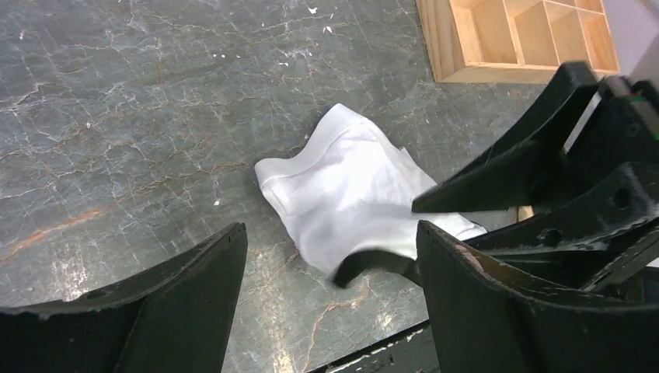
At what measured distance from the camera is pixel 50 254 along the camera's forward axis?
0.221 metres

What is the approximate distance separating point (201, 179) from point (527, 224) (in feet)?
0.765

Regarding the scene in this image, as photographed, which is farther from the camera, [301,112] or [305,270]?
[301,112]

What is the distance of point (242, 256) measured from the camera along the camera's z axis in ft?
0.463

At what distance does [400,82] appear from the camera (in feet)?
1.314

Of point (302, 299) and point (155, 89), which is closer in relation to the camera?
point (155, 89)

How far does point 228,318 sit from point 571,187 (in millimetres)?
182

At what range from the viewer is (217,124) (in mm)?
288

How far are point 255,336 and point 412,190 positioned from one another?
0.190m

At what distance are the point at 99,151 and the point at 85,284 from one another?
0.308ft

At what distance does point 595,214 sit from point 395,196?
188mm

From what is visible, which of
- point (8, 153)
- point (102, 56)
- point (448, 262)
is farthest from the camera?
point (102, 56)

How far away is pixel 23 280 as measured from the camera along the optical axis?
213 mm

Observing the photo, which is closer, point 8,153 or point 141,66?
point 8,153

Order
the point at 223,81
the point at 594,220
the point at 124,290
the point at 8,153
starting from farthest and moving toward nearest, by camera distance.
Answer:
1. the point at 223,81
2. the point at 8,153
3. the point at 594,220
4. the point at 124,290

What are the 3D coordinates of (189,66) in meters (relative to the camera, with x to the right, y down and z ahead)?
(-0.123, -0.103, 0.283)

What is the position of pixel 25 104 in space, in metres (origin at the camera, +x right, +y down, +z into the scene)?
(-0.210, -0.056, 0.226)

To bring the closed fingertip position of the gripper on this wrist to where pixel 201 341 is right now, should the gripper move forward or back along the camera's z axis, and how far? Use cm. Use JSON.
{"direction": "back", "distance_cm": 5.2}

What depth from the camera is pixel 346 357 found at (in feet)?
1.031

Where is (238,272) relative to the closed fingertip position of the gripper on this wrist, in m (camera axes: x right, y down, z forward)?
(-0.036, 0.015, -0.016)

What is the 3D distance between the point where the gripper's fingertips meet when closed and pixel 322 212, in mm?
144

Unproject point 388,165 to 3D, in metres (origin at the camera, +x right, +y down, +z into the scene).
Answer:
(0.050, -0.021, 0.312)

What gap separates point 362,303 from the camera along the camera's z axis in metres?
0.331

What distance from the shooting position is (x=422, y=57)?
427mm

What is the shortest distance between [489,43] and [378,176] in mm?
315

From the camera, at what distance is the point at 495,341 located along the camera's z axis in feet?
0.250

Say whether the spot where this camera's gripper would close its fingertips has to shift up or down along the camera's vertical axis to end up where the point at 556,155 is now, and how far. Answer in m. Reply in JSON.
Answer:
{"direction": "up", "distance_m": 0.037}
